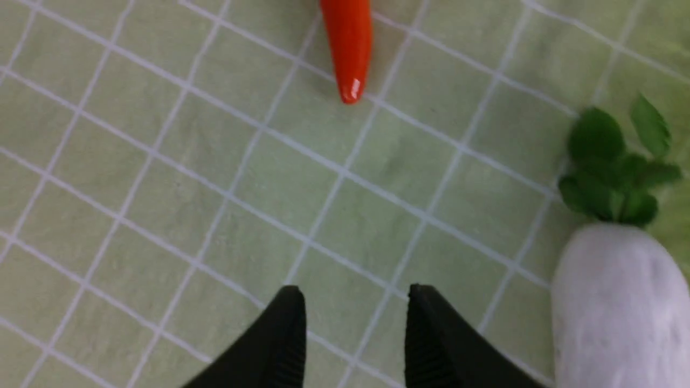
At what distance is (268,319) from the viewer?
0.096 meters

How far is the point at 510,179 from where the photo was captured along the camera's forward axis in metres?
0.244

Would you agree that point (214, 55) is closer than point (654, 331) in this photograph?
No

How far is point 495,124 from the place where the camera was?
0.809ft

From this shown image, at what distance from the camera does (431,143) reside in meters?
0.249

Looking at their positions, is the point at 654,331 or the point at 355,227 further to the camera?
the point at 355,227

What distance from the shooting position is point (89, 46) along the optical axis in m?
0.266

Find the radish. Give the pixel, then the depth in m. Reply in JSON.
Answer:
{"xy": [620, 306], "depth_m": 0.192}

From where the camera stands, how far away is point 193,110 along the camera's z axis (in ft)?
0.851

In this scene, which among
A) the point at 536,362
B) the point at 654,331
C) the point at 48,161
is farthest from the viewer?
the point at 48,161

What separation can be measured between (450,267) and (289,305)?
0.157 metres

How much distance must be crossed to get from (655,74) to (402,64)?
4.93 inches

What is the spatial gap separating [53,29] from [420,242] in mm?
231

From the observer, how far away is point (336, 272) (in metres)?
0.248

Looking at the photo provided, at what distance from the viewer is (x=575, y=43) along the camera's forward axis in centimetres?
24.6

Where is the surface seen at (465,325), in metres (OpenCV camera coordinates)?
(0.023, 0.024, 0.094)

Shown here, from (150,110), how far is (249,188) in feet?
0.226

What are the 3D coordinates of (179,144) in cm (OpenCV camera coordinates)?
(-8.9, -3.0, 25.9)
